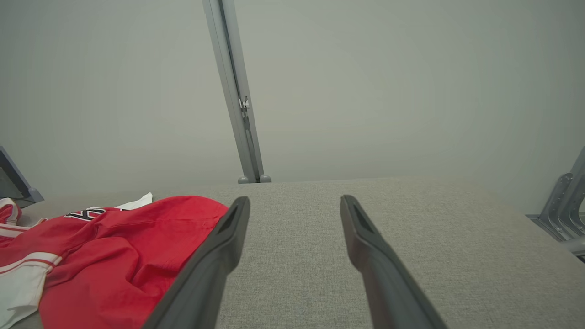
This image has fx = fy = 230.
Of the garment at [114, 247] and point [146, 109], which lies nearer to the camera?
garment at [114, 247]
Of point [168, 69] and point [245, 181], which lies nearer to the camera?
point [168, 69]
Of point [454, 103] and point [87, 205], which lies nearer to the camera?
point [87, 205]
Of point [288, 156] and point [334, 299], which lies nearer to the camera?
point [334, 299]
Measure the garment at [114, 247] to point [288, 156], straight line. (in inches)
21.2
